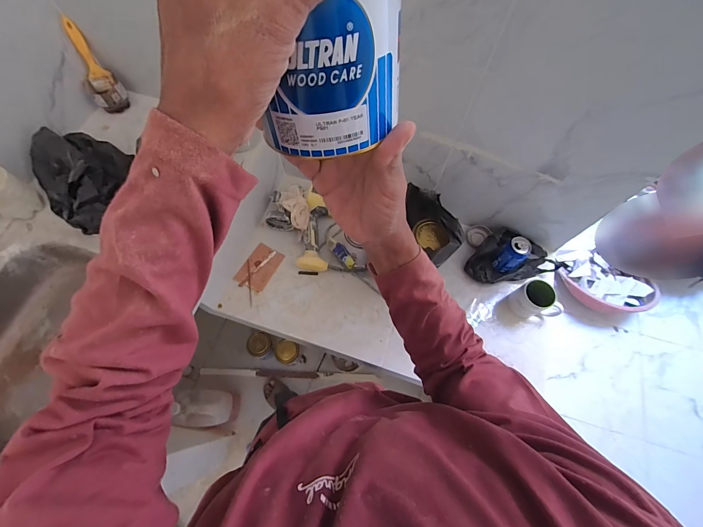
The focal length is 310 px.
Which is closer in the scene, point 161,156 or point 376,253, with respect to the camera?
point 161,156

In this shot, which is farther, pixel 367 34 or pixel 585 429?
pixel 585 429

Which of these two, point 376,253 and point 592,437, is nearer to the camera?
point 376,253

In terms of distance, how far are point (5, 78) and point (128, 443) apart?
0.940 metres

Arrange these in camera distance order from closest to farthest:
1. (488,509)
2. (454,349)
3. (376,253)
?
(488,509) < (376,253) < (454,349)

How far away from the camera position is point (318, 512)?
0.229m

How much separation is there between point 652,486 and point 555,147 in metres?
1.719

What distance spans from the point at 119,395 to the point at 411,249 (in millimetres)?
272

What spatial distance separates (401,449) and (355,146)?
255 mm

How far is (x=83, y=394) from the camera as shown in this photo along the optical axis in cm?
20.1

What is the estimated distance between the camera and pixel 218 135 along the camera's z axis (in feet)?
0.535

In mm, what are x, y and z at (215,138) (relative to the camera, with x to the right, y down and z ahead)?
(-70, -65, 162)

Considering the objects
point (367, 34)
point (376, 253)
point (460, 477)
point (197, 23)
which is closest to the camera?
point (197, 23)

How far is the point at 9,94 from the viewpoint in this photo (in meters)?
0.709

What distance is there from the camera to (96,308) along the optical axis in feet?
0.658

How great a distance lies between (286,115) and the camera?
0.209 meters

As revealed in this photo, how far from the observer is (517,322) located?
0.890 m

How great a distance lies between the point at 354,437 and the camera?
0.341 metres

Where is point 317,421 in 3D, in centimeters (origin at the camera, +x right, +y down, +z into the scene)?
(-4.2, 19.3, 38.4)

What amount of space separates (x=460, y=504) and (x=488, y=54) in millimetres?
653

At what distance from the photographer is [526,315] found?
0.882 meters

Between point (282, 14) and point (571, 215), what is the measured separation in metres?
0.959

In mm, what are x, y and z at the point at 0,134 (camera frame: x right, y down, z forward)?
(-795, -293, 710)
